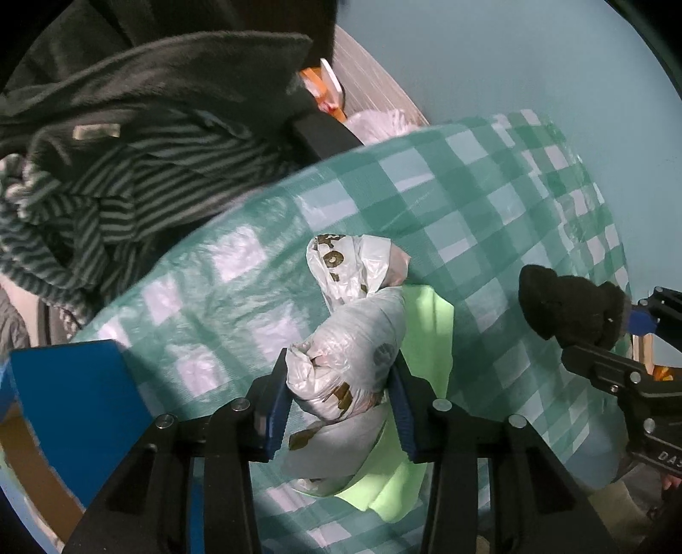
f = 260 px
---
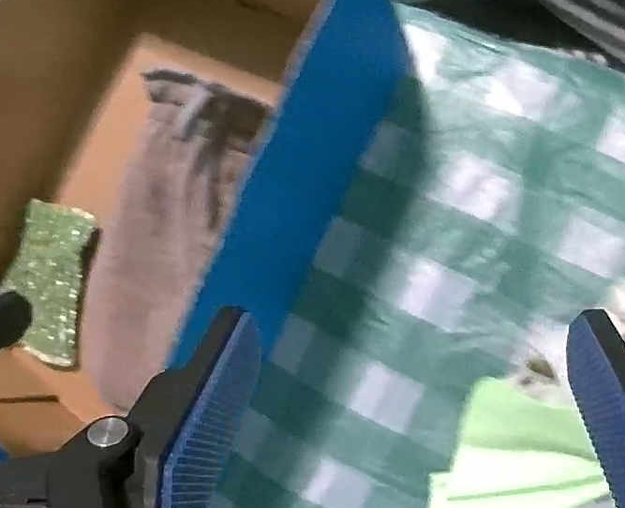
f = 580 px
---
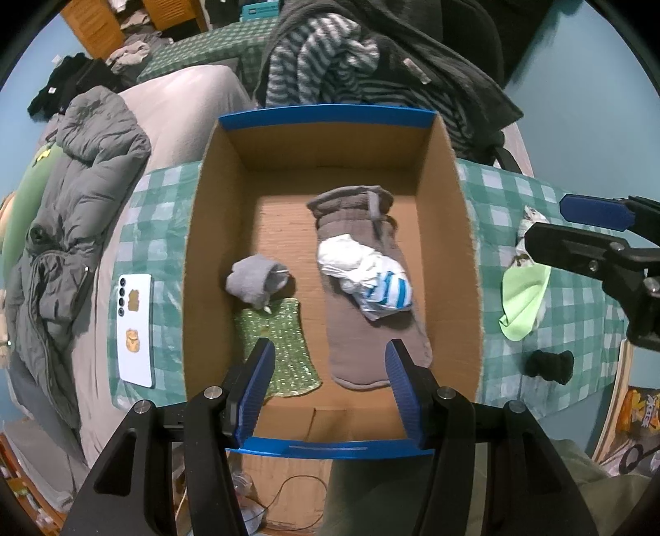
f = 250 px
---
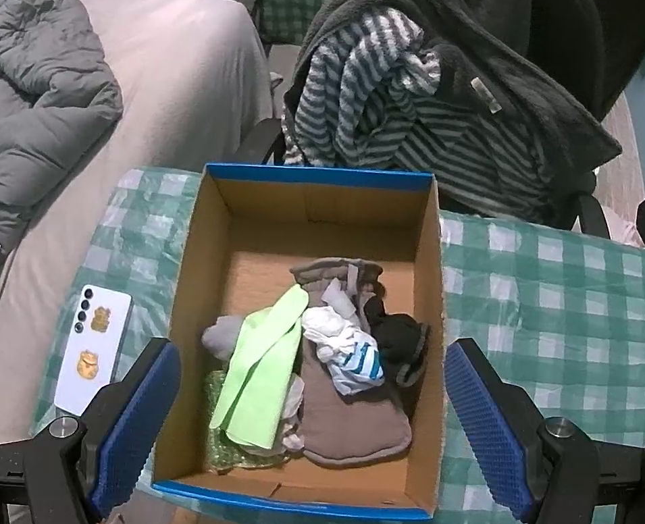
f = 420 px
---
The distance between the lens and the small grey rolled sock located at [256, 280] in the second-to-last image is 24 centimeters.
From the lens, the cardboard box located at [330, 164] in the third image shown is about 30 centimeters away.
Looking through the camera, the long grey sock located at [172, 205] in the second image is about 31 centimeters away.
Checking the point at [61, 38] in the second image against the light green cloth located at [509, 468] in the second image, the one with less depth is the light green cloth located at [509, 468] in the second image.
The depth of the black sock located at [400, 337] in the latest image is 36 centimeters.
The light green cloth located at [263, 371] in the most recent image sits 37 centimeters from the camera.
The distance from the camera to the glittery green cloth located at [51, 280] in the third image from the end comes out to 37 centimeters.
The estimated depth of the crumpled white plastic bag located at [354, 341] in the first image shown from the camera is 9 centimeters.
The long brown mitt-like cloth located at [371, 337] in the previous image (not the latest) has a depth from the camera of 25 centimeters.
